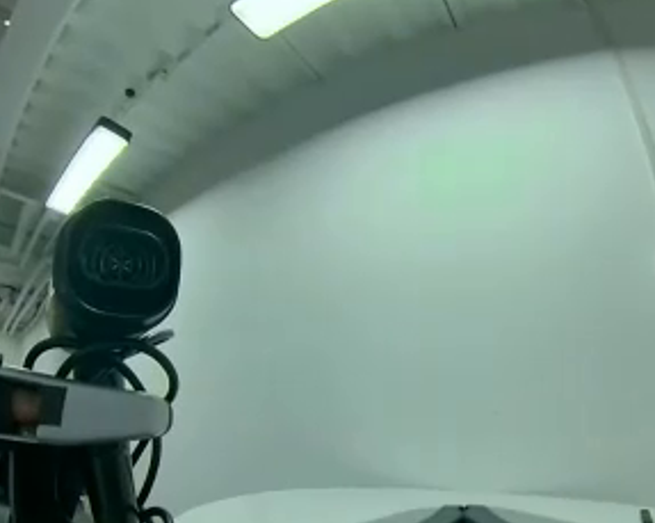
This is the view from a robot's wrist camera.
I'd like to know the distance between the spot at (x=359, y=282) and the spot at (x=603, y=380). In cm, please. Digits only.
85.4

how far between the spot at (x=434, y=78) and the spot at (x=526, y=202)
In cm, please. Digits only.
76.4

How far is the spot at (x=603, y=380) from where the picture was taken in cm? Digits only.
62.4

The spot at (x=361, y=446) or the spot at (x=359, y=282): which one is nearer the camera?
spot at (x=361, y=446)

Which one is closer to the lens, the spot at (x=434, y=78) or the spot at (x=361, y=387), in this image?
spot at (x=361, y=387)

